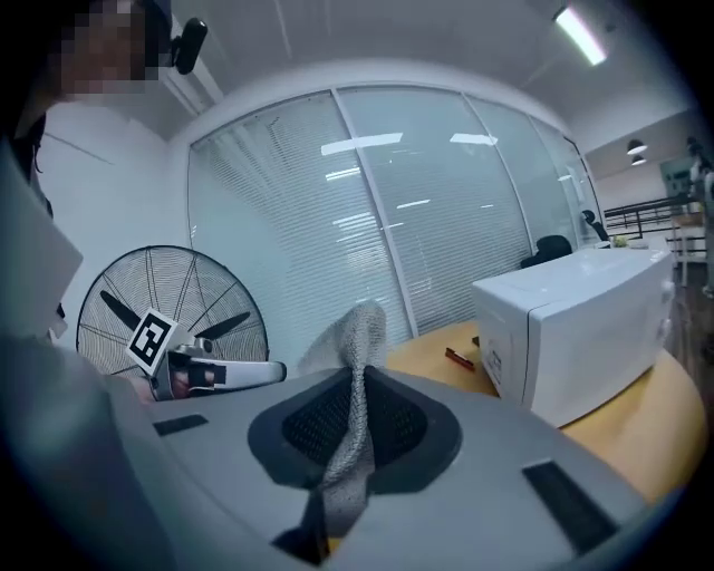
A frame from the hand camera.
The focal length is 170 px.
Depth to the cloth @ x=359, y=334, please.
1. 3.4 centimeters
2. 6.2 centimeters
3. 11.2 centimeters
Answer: 3
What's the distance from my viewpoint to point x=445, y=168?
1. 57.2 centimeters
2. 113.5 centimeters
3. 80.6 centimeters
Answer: 3
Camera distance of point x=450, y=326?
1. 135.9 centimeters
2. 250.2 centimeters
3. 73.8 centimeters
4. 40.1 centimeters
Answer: 3
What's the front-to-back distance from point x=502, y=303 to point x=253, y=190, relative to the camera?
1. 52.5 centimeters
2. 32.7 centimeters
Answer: 1
